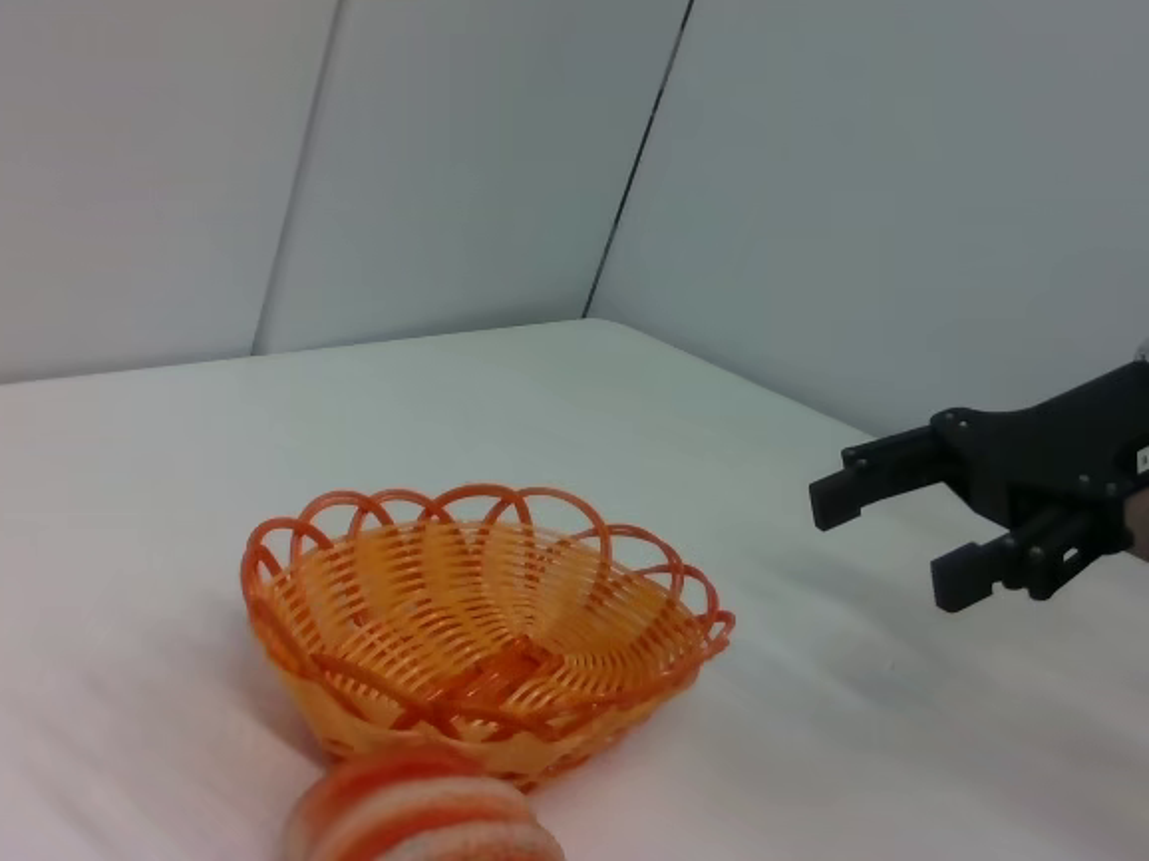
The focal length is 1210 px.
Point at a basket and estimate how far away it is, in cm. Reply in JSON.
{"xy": [484, 633], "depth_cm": 40.9}
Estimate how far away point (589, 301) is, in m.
0.958
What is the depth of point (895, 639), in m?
0.537
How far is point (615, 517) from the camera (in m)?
0.566
